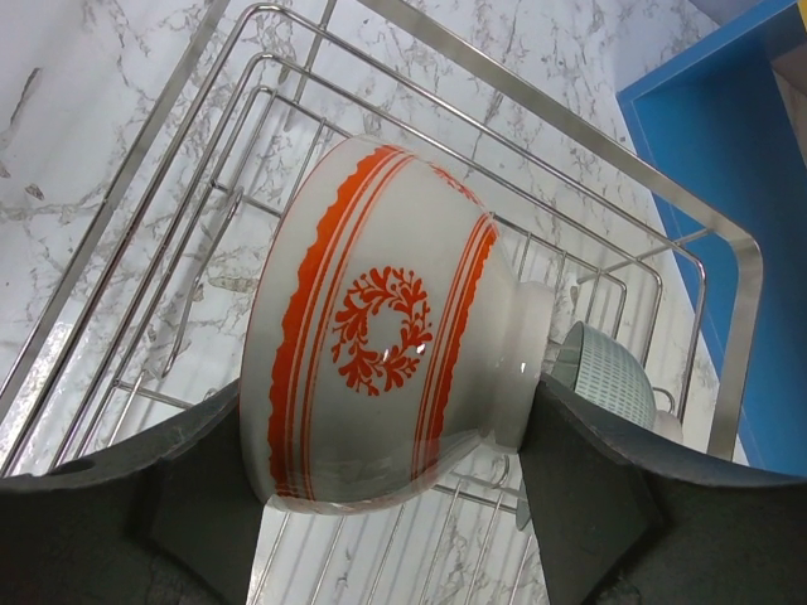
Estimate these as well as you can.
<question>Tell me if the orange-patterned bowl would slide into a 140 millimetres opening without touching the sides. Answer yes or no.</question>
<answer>Yes</answer>
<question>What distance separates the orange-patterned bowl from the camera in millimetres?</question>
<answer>About 103 millimetres</answer>
